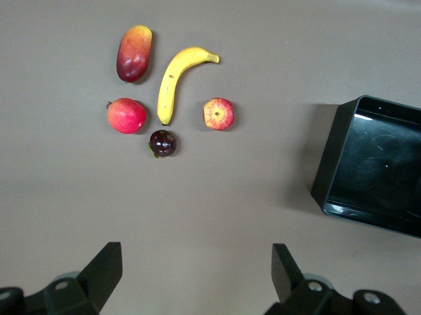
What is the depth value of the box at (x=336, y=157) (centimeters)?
Approximately 51 cm
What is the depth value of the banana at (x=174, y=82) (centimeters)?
Approximately 55 cm
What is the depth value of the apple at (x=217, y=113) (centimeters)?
Approximately 52 cm
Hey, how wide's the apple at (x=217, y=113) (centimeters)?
Approximately 6 cm
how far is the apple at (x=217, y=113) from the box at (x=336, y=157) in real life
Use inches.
Approximately 10 in
